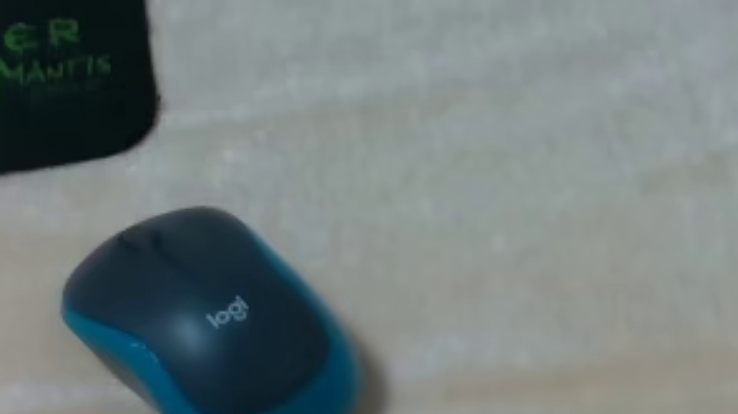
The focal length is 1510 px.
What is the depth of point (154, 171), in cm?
48.5
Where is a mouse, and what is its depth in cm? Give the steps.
Pixel: (187, 302)
Endpoints: (148, 405), (290, 266)
Apparent size = sqrt((290 - 148)**2 + (405 - 266)**2) = 199 px
Actual size ~ 5.3 cm
Depth = focal length * actual size / apparent size = 1510 * 5.3 / 199 = 40.2 cm
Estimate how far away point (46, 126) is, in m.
0.499
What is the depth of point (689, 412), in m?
0.414
